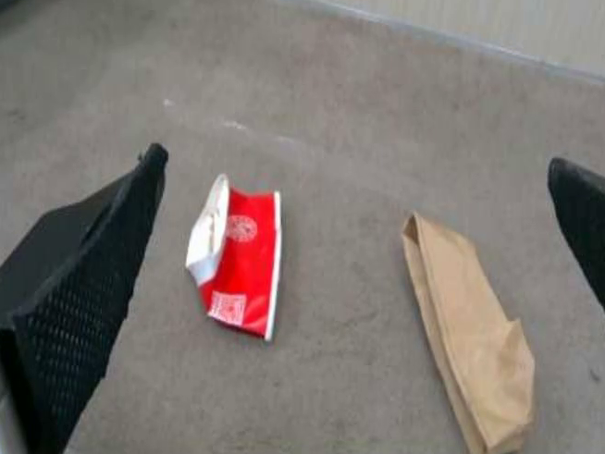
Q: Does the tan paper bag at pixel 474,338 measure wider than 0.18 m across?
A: No.
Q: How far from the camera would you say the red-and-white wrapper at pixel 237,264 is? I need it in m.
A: 0.501 m.
